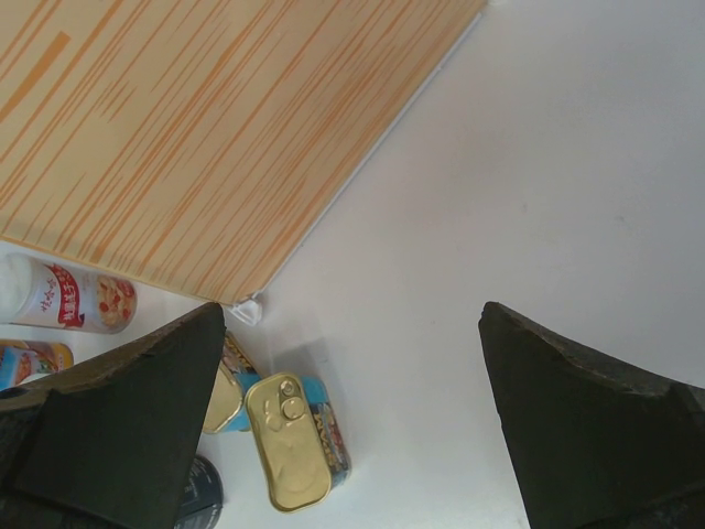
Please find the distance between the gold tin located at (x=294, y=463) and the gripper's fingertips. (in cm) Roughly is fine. approx. 23 cm
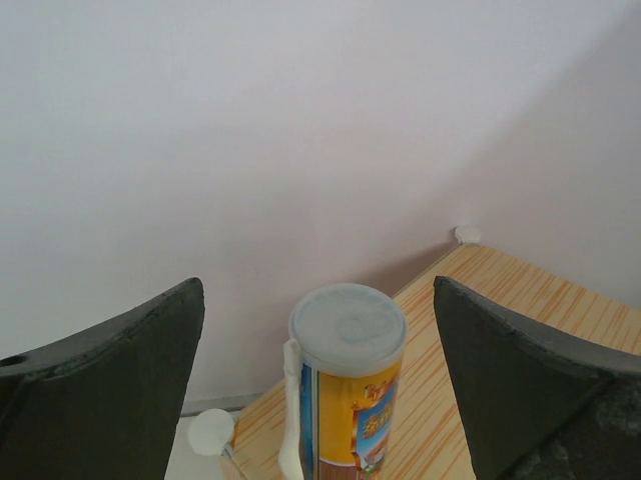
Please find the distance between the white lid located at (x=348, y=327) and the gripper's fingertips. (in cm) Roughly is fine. approx. 7 cm
